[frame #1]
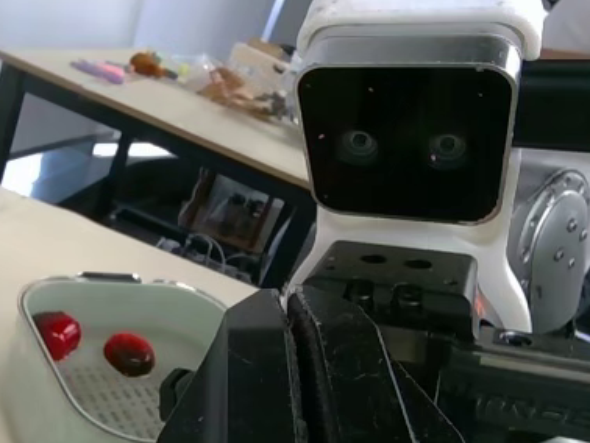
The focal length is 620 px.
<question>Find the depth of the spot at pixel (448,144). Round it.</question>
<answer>Approx. 13 centimetres</answer>
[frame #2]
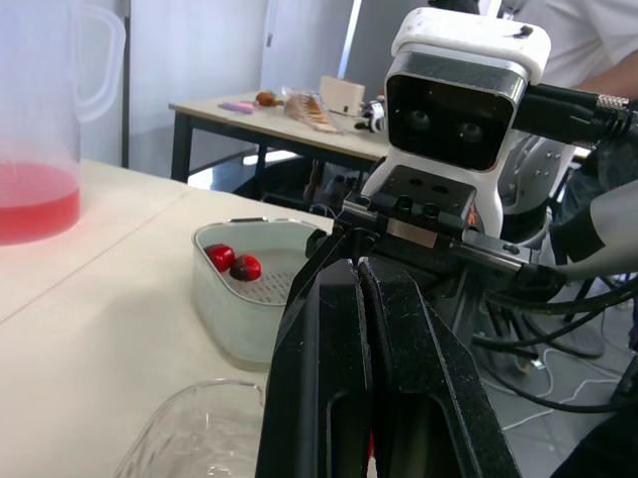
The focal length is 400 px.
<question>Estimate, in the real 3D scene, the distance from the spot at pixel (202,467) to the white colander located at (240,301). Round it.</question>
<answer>Approx. 11 centimetres</answer>
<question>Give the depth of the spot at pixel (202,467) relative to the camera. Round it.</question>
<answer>Approx. 25 centimetres</answer>
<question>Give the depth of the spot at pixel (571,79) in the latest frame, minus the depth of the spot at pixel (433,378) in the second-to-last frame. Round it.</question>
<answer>80 centimetres</answer>
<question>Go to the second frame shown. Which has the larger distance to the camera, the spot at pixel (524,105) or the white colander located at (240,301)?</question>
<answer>The white colander located at (240,301)</answer>
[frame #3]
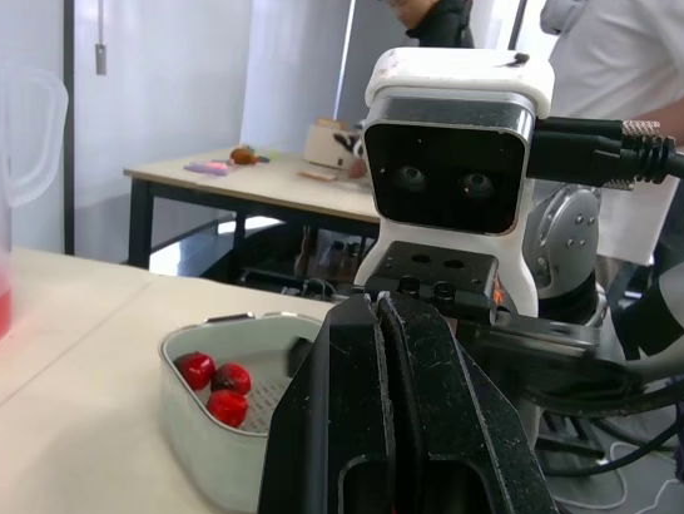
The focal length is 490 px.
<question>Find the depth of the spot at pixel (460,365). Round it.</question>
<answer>Approx. 7 centimetres</answer>
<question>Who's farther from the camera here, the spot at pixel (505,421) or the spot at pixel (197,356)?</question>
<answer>The spot at pixel (197,356)</answer>
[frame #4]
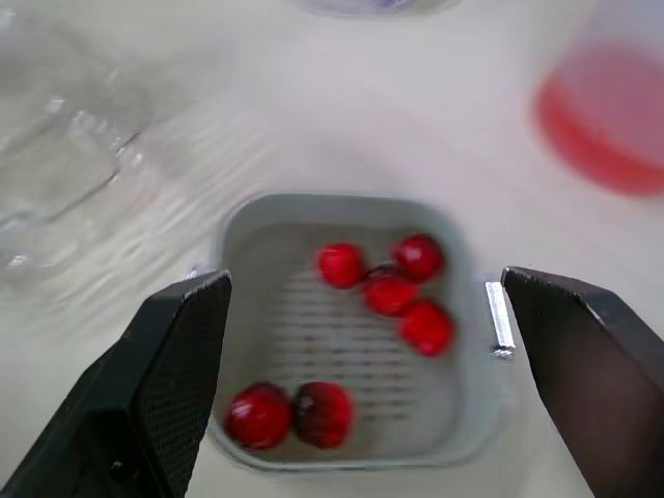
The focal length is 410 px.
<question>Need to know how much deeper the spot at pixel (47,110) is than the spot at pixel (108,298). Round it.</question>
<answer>Approx. 7 centimetres</answer>
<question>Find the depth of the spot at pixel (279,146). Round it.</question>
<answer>Approx. 35 centimetres</answer>
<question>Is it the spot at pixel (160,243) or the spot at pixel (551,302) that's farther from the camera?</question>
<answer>The spot at pixel (160,243)</answer>
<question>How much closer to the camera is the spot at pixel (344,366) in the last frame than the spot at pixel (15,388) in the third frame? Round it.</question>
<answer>16 centimetres</answer>
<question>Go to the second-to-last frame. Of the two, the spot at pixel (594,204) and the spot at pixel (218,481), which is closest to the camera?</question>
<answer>The spot at pixel (594,204)</answer>
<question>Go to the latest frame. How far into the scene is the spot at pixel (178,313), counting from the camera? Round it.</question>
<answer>Approx. 7 centimetres</answer>
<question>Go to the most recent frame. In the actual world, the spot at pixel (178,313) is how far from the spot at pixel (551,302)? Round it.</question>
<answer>Approx. 7 centimetres</answer>
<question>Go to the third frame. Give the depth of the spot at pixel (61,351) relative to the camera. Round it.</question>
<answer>Approx. 46 centimetres</answer>
